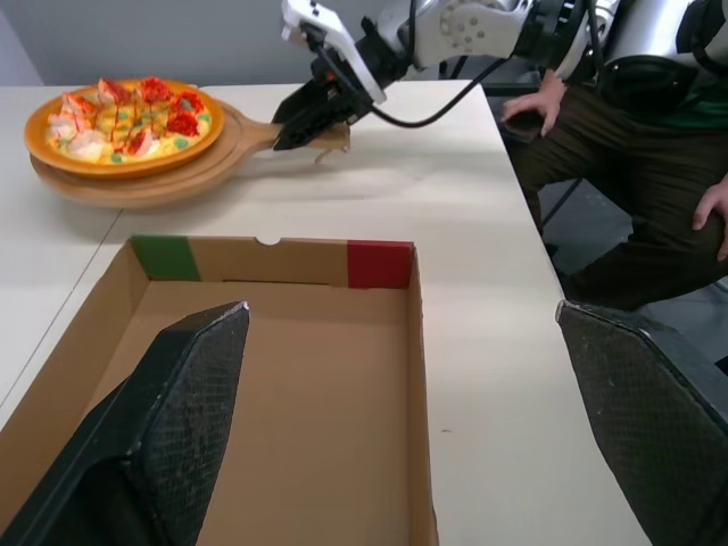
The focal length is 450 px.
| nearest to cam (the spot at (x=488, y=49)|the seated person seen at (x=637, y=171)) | spot at (x=488, y=49) |
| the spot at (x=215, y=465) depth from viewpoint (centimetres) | 7.9 |
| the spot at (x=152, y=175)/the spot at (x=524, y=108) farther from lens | spot at (x=524, y=108) |
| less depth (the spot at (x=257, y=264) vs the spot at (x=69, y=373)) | spot at (x=69, y=373) |
